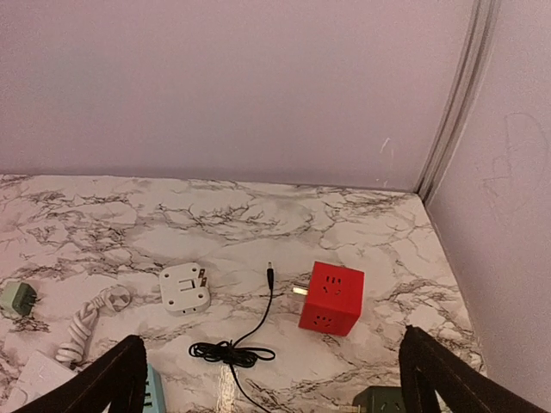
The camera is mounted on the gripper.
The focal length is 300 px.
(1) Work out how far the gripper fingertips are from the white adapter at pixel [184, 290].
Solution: 26.8 cm.
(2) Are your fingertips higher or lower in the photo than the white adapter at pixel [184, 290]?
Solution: The fingertips are lower in the photo.
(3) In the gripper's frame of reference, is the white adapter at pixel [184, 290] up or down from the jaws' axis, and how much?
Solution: The gripper should go 15.2 cm down.
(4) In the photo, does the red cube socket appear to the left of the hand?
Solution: Nope.
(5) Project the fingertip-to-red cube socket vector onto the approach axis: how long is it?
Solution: 14.5 cm along the approach axis.
